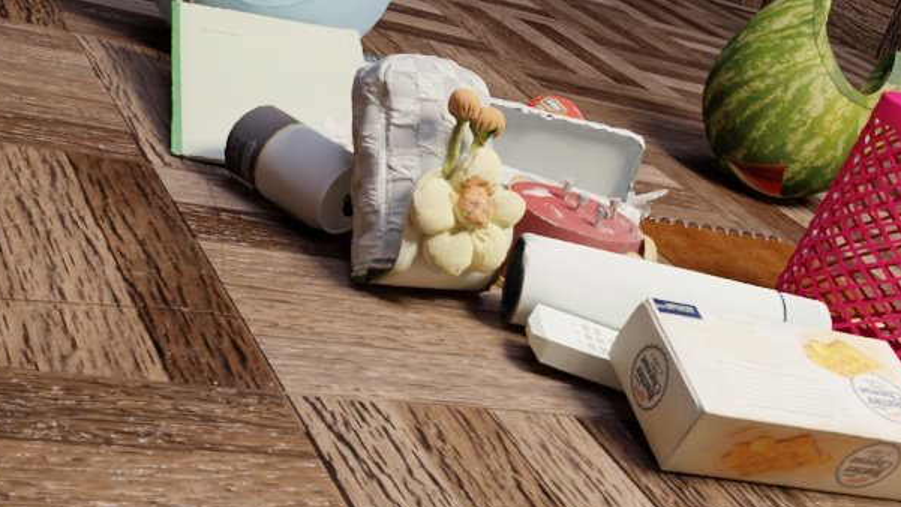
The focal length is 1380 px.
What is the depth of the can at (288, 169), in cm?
104.5
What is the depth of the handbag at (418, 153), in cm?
97.9
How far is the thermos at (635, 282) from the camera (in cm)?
98.8
